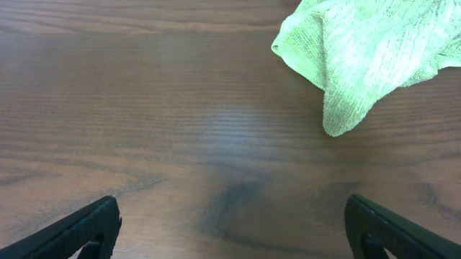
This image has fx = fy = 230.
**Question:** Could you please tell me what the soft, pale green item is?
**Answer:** It appears to be a piece of cloth, perhaps a small towel.

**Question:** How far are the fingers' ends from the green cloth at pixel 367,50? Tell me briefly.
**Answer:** 17.8 centimetres away.

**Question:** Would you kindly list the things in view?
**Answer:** There is a light green cloth on a dark wooden surface, with two dark gripper fingers at the lower edges.

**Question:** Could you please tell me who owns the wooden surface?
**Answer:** I'm sorry, but the photo can't show who owns it.

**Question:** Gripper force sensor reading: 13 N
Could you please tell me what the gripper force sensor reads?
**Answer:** 13 N

